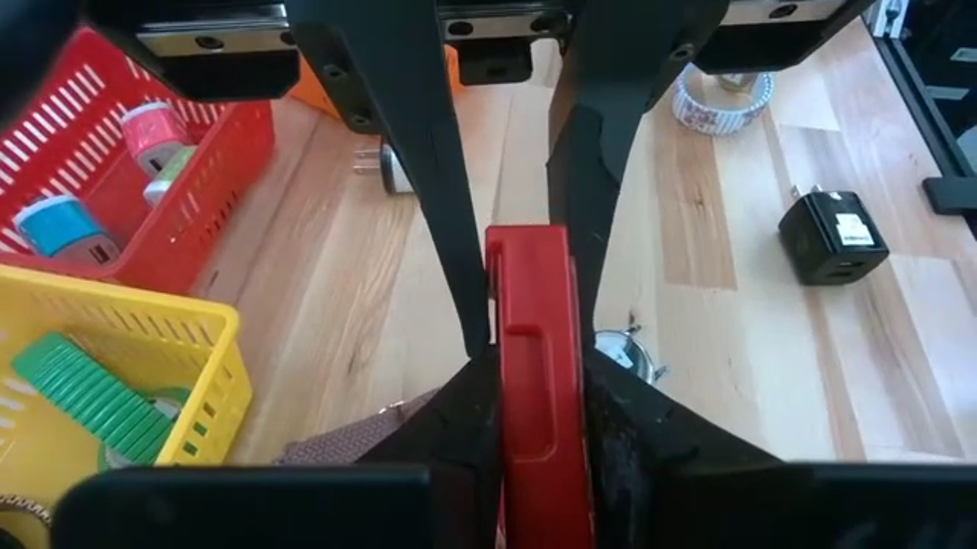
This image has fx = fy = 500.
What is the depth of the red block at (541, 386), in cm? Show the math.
Actual size ≈ 1.4 cm
Opposite edges: (499, 389), (581, 385)
Size in the image = sqrt((581 - 499)^2 + (389 - 385)^2) = 82 px
Depth = focal length * actual size / size in the image = 500 * 1.4 / 82 = 8.5 cm
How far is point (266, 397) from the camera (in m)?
0.221
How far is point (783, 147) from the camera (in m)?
0.317
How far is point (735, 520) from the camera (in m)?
0.044
